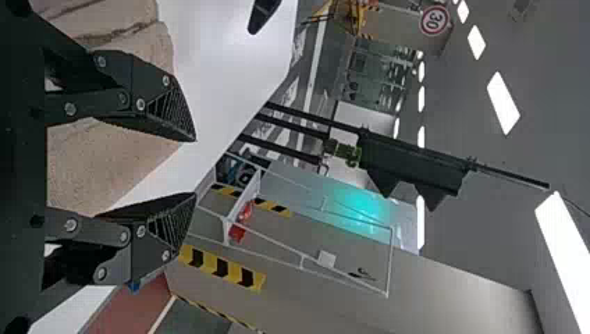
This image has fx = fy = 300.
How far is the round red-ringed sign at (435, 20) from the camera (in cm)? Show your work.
Actual size ≈ 52.6 cm
Endpoints: (420, 20), (448, 20)
Apparent size = 448 - 420 = 28 px
Distance from the camera = focal length × actual size / apparent size = 300 × 52.6 / 28 = 563.6 cm
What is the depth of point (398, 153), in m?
2.093
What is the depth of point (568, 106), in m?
2.414
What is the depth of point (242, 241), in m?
2.201
